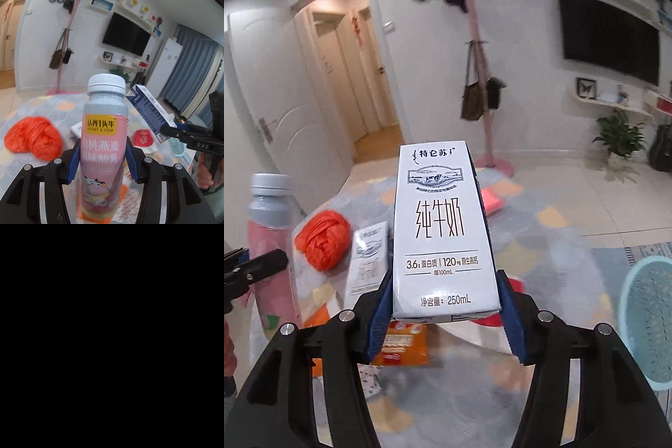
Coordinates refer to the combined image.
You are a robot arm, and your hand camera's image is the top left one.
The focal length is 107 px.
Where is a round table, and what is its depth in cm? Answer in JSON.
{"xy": [22, 110], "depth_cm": 24.9}
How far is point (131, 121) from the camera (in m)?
0.364
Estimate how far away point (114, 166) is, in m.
0.089
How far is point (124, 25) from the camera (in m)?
1.315
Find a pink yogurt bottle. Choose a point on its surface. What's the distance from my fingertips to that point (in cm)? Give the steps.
Where the fingertips would meet: pixel (103, 141), depth ≈ 13.1 cm
Pink yogurt bottle: pixel (103, 138), depth ≈ 8.7 cm
Forward = object depth - fingertip depth = 8.7 - 13.1 = -4.4 cm
Right of the fingertips ≈ 0.0 cm
Down from the fingertips ≈ -1.5 cm
Total distance = √(forward² + right² + down²) = √((-4.4)² + 0.0² + (-1.5)²) = 4.6 cm
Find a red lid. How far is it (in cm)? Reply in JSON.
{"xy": [143, 138], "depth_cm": 27.4}
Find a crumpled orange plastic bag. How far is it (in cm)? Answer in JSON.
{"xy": [34, 138], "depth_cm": 16.7}
